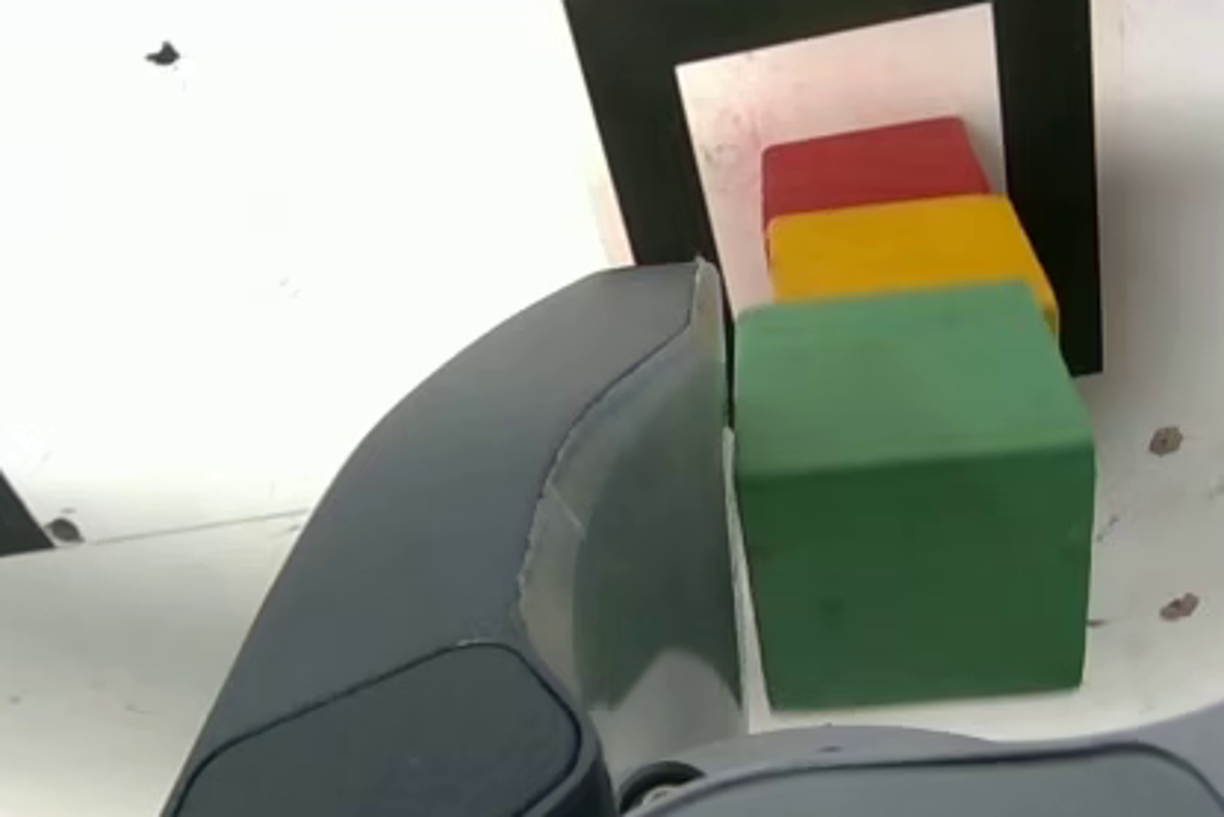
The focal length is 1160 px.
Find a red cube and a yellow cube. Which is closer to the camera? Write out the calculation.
Red cube: pixel (901, 160), depth ≈ 21.6 cm
Yellow cube: pixel (965, 240), depth ≈ 18.6 cm
Compare the depths: 18.6 < 21.6
Closer to the camera: yellow cube
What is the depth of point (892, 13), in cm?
21.7
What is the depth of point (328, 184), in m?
0.240
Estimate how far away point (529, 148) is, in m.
0.234
